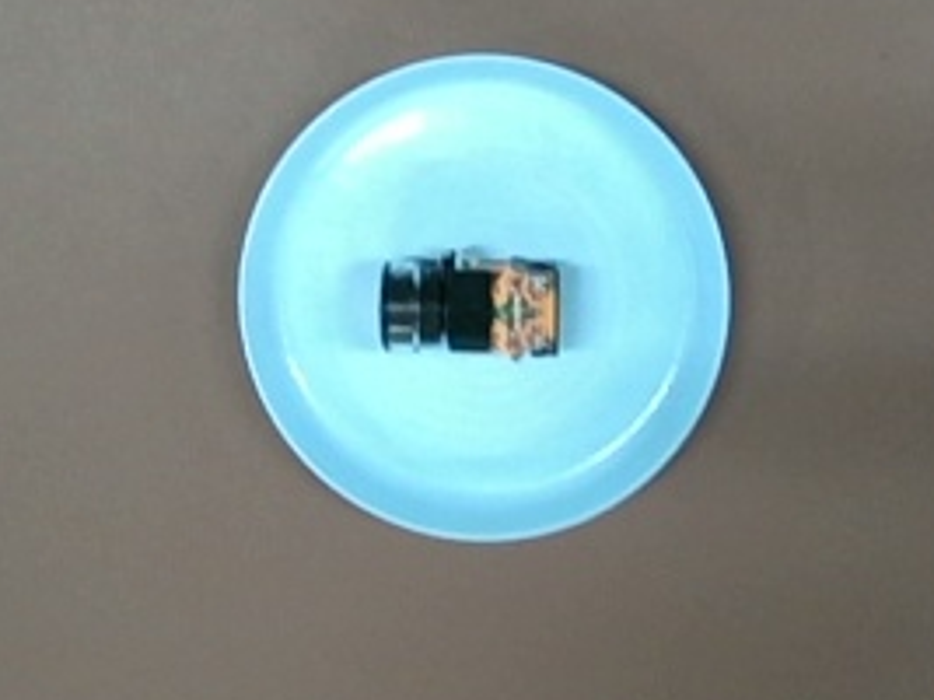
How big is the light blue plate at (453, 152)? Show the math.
True size: about 18.6 cm
Opposite edges: (239, 299), (729, 299)
Apparent size = 729 - 239 = 490 px
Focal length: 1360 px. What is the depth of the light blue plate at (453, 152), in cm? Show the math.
Depth = focal length * true size / apparent size = 1360 * 18.6 / 490 = 51.6 cm
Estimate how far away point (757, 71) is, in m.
0.508
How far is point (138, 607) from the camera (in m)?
0.566
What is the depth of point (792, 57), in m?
0.506
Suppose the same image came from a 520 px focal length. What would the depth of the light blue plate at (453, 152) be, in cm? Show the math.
Depth = focal length * true size / apparent size = 520 * 18.6 / 490 = 19.7 cm
